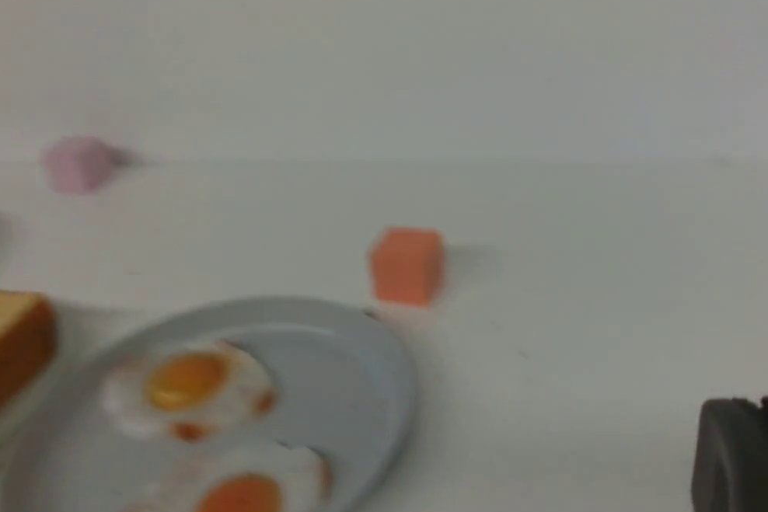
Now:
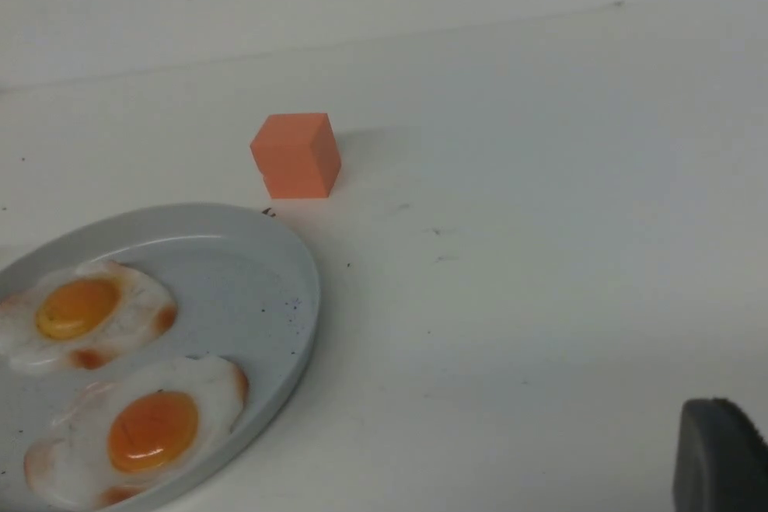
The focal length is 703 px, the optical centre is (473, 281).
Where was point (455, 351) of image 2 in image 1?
[534, 479]
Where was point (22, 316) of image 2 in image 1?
[136, 382]
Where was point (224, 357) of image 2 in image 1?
[312, 448]
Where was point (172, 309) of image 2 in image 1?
[272, 394]
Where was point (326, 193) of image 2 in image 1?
[426, 301]
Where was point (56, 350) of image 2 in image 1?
[161, 419]
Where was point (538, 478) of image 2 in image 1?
out of view
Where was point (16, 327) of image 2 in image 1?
[129, 391]
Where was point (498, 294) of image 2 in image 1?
[582, 427]
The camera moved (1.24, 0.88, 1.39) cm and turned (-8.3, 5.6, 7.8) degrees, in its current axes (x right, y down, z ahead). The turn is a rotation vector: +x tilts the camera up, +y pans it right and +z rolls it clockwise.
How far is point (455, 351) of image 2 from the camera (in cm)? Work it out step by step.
In image 1: (534, 479)
Lens distortion: small
Without the rotation = (534, 479) rotated by (8.3, -5.6, -7.8) degrees = (483, 367)
Parallax in x = 483 - 455 = 28 px
Pixels from centre = 483 - 473 = 10 px
Depth = (focal length × move right - pixels from centre × move ahead) / parallax = (703 × 1.24 - 10 × 1.39) / 28 = (871.72 - 13.9) / 28 = 857.82 / 28 = 30.6 cm
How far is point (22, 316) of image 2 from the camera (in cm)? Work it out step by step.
In image 1: (136, 382)
Lens distortion: small
Without the rotation = (136, 382) rotated by (8.3, -5.6, -7.8) degrees = (64, 333)
Parallax in x = 64 - 22 = 42 px
Pixels from centre = 64 - 473 = -409 px
Depth = (focal length × move right - pixels from centre × move ahead) / parallax = (703 × 1.24 - (-409) × 1.39) / 42 = (871.72 - (-568.51)) / 42 = 1440.23 / 42 = 34.3 cm
